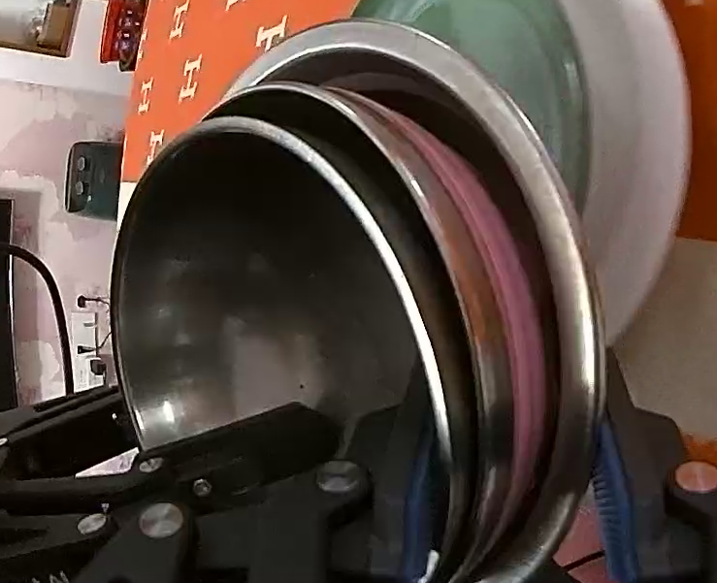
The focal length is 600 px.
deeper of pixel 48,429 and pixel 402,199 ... Pixel 48,429
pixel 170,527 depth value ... 77 mm
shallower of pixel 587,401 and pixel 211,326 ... Pixel 587,401
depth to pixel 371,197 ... 97 mm
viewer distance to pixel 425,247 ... 96 mm
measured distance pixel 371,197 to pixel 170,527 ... 60 mm
